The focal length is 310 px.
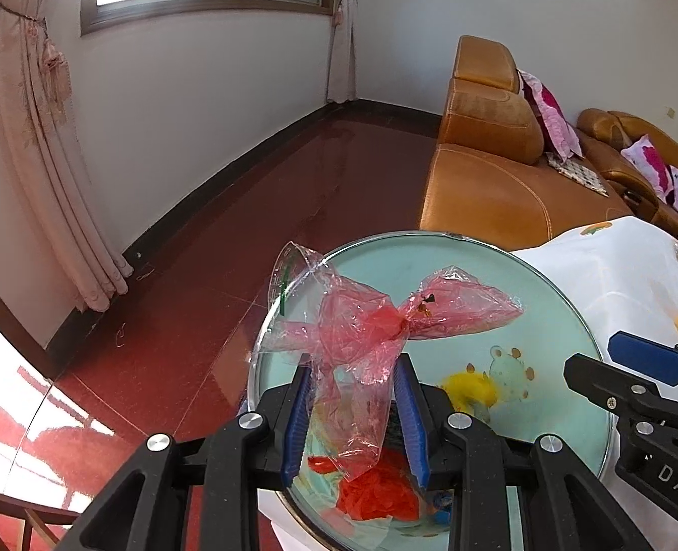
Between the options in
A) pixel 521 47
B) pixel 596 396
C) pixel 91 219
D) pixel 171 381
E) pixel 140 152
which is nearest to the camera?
pixel 596 396

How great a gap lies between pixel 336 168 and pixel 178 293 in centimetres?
110.7

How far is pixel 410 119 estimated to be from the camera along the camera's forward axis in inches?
90.91

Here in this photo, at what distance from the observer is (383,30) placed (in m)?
1.825

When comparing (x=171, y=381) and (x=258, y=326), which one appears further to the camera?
(x=258, y=326)

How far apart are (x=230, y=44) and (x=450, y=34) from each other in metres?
1.699

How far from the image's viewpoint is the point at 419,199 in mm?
1472

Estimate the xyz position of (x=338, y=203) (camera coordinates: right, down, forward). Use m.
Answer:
(-0.003, -0.333, 1.409)

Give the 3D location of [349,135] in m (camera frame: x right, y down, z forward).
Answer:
(0.066, -1.000, 2.071)

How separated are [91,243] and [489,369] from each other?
88.9 centimetres

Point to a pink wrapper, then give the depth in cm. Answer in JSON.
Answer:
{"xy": [368, 337], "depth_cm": 12.1}

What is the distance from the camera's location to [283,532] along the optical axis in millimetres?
305

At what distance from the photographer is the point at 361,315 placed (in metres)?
0.123

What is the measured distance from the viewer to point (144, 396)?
26.57 inches

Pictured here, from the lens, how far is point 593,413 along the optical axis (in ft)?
0.434

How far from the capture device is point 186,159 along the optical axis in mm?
1084

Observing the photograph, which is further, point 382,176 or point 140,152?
point 382,176

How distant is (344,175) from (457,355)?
57.81 inches
